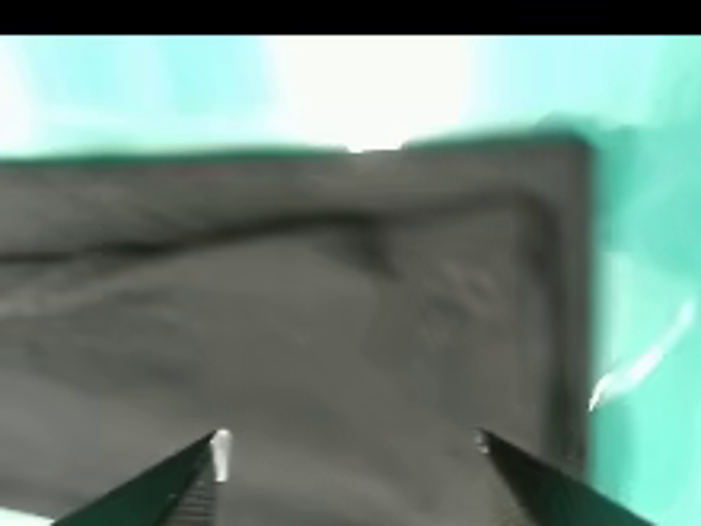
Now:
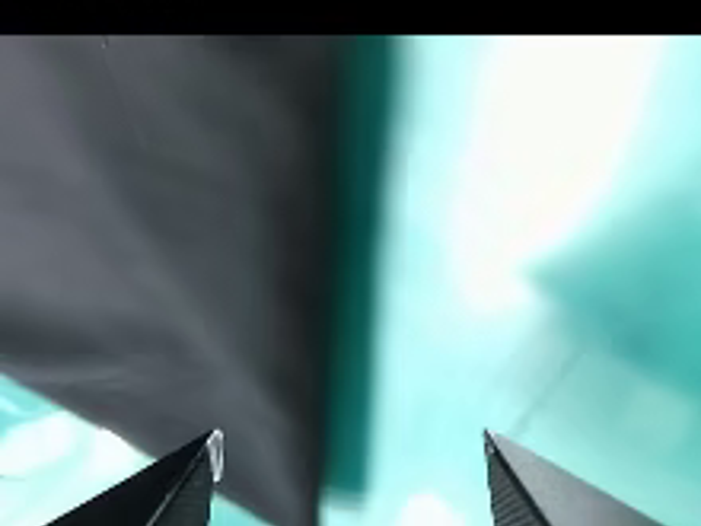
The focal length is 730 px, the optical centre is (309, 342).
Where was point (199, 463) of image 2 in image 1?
on the gripper
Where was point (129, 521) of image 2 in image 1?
on the gripper
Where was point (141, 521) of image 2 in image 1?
on the gripper
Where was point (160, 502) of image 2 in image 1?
on the gripper
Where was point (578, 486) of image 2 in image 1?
on the gripper
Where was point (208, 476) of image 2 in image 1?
on the gripper
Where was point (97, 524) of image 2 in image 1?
on the gripper
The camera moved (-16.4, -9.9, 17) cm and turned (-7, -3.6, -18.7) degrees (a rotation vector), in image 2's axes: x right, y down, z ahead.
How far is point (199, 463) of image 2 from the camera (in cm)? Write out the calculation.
Match in image 1: it moves with the camera, so can't triangulate
Depth ≈ 14.7 cm
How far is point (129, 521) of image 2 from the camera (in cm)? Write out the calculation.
Match in image 1: it moves with the camera, so can't triangulate
Depth ≈ 11.9 cm
